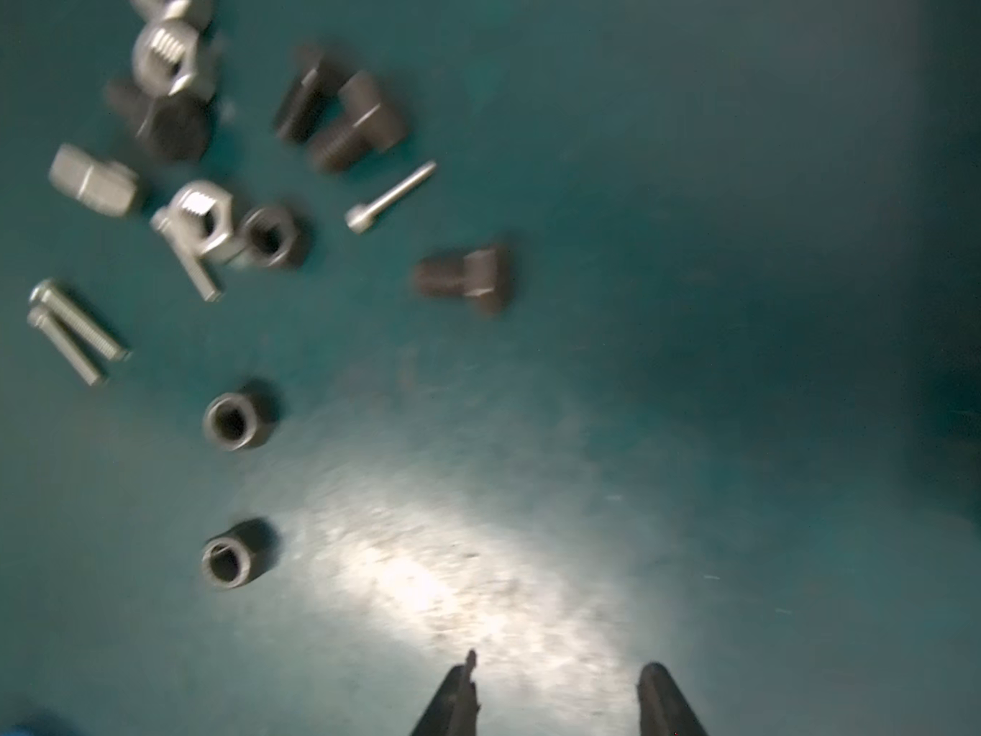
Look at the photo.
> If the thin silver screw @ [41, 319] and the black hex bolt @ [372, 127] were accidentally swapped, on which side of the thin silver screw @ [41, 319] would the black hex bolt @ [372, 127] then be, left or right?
Left
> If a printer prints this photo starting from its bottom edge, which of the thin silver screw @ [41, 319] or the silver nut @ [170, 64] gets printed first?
The thin silver screw
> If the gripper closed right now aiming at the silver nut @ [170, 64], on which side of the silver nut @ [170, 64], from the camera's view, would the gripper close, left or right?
Right
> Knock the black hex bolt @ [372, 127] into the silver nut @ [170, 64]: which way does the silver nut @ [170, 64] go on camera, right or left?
Left
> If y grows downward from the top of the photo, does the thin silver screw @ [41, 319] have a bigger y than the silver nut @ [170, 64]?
Yes
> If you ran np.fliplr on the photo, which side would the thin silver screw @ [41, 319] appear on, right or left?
Right
